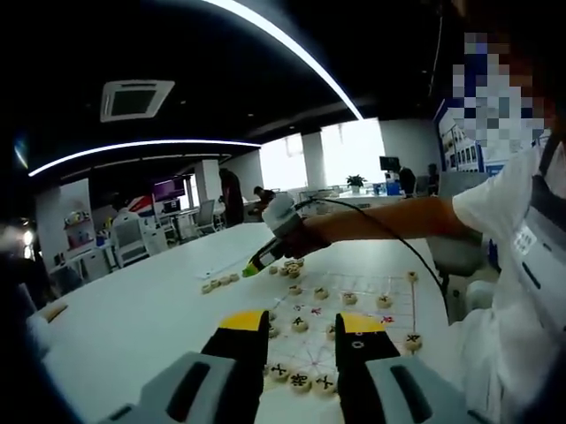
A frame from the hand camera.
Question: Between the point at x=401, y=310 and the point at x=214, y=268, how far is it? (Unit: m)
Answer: I get 0.540 m.

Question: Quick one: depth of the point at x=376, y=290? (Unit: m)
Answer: Estimated at 0.333 m.

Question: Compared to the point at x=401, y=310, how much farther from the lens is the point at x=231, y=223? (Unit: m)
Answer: Just about 3.182 m.

